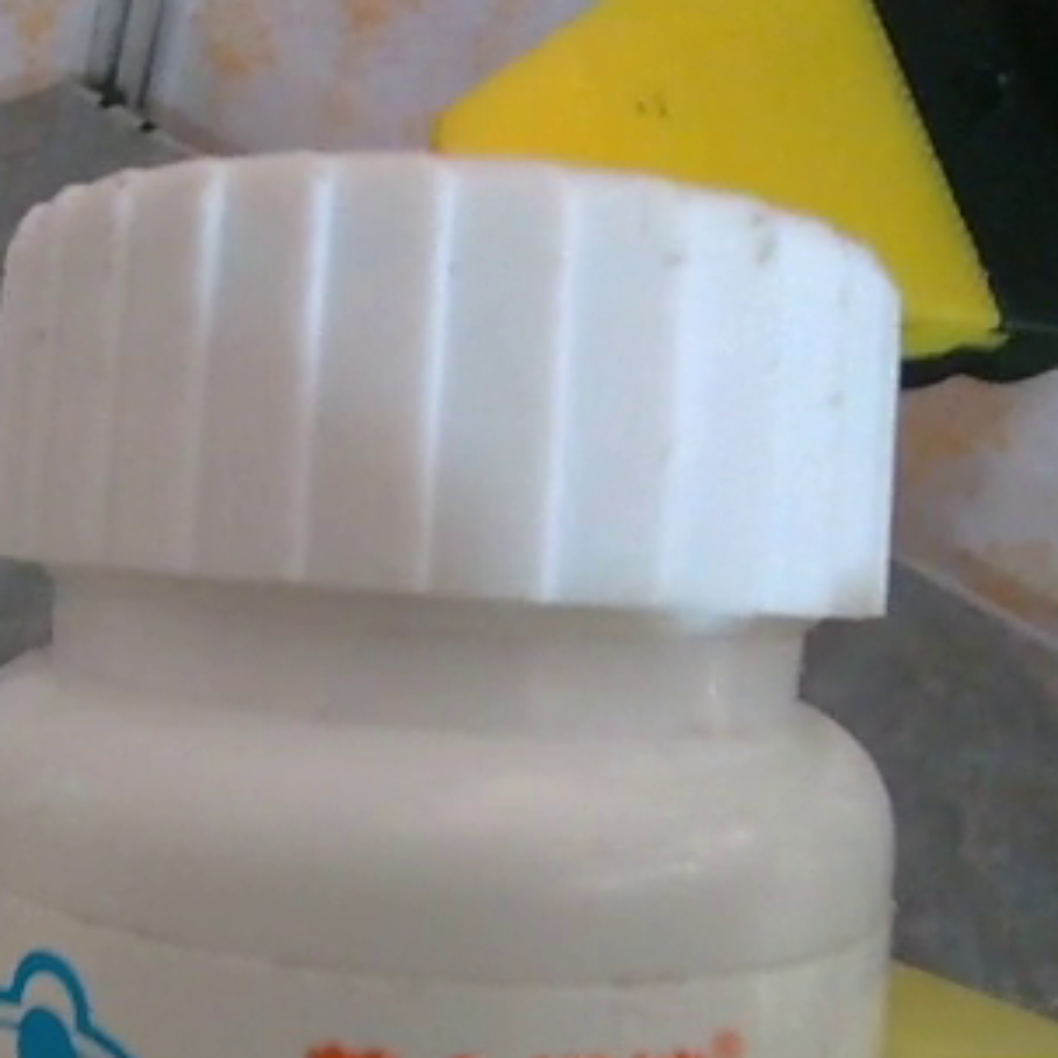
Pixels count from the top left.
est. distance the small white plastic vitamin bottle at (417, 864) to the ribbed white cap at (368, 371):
1.9 cm
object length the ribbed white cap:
4.3 cm
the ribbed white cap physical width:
1.7 cm
